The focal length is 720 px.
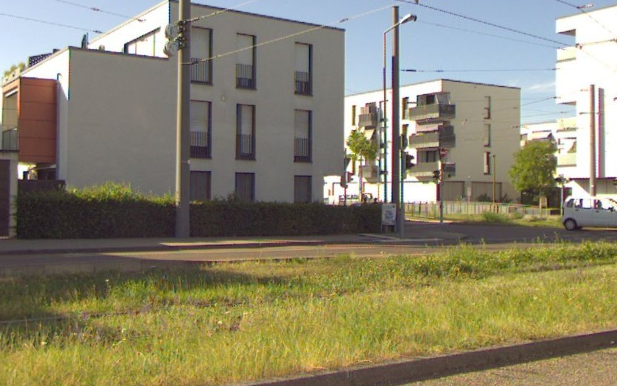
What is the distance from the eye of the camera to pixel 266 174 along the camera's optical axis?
31.8 meters

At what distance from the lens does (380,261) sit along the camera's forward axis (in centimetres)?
1346

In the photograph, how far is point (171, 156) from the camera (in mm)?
28710

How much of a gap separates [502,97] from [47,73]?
214 feet

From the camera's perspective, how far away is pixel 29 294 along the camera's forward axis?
31.0 feet

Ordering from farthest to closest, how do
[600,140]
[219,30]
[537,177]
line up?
[537,177] > [600,140] > [219,30]

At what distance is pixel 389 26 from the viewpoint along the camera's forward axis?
3474cm

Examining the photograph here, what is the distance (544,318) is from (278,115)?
25.2m

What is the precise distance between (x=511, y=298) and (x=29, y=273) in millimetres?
7709

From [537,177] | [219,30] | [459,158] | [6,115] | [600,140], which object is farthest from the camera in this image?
[459,158]

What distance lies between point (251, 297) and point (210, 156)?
20.5m

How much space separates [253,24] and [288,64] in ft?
8.09

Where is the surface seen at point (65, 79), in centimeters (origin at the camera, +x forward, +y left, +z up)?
(2566, 899, 402)

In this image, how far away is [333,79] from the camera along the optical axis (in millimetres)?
34377

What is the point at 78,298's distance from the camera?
9.25 m

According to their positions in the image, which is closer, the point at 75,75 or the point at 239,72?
the point at 75,75

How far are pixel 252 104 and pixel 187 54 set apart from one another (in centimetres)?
370

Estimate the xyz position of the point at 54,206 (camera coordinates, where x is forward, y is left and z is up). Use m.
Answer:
(21.60, 7.87, -0.42)

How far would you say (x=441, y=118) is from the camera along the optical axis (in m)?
77.4

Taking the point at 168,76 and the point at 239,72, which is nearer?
the point at 168,76

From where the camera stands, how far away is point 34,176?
982 inches

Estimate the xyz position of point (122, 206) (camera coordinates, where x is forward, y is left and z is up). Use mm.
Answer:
(23018, 6085, -434)
